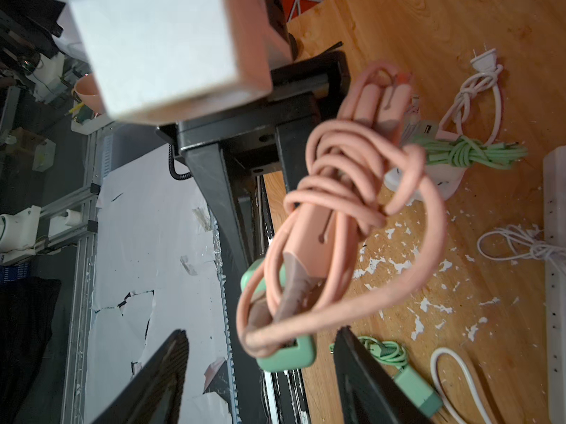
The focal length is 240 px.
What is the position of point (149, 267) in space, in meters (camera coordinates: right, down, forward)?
(-0.313, 0.120, 0.528)

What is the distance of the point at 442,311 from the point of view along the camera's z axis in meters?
0.351

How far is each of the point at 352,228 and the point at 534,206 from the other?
414mm

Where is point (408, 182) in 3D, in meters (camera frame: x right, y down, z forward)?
(0.033, -0.007, 0.067)

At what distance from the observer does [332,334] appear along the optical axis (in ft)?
1.261

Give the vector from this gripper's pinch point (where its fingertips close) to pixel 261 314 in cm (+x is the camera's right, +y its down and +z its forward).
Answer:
(0.3, -1.7, -1.9)

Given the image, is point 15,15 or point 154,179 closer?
point 15,15

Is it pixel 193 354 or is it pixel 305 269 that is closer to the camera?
pixel 305 269

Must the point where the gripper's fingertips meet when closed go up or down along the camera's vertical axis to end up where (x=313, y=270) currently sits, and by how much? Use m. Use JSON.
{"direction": "up", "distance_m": 0.032}

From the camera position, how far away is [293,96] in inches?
4.39

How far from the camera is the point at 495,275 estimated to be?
34.4 cm

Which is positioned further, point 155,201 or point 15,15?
point 155,201

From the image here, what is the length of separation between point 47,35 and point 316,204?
16.27 inches

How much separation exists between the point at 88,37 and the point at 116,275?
0.663 metres

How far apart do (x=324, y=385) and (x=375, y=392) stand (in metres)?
0.365

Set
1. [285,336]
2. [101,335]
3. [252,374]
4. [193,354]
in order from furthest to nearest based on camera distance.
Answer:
1. [101,335]
2. [193,354]
3. [252,374]
4. [285,336]

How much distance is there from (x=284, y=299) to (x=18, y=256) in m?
1.000

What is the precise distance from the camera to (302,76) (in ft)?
0.367

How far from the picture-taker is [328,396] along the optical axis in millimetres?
367

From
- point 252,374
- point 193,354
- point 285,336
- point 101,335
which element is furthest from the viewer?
point 101,335

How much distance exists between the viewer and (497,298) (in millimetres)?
338

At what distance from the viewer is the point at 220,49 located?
39mm

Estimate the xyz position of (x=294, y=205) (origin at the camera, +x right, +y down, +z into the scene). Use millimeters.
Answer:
(3, -2, 83)

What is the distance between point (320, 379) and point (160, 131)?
39.5cm

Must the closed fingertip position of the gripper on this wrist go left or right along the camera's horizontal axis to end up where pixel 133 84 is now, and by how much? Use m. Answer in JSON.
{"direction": "left", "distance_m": 0.017}

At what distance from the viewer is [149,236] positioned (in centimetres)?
54.8

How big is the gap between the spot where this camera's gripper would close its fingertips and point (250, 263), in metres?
0.037
